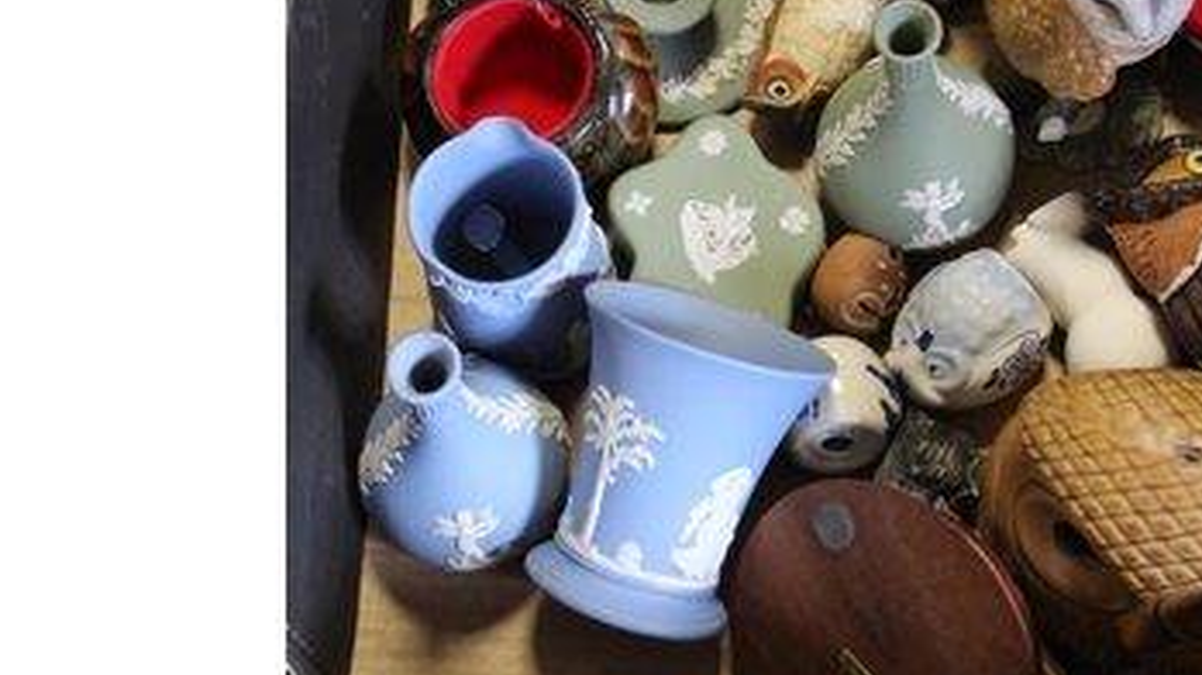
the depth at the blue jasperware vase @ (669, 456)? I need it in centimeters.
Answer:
112.4 cm
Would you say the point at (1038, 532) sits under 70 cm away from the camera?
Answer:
No
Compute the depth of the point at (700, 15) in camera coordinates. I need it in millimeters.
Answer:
1273 mm
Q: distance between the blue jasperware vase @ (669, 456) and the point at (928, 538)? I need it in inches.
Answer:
4.1 in
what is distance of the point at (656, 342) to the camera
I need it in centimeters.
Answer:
110.4 cm
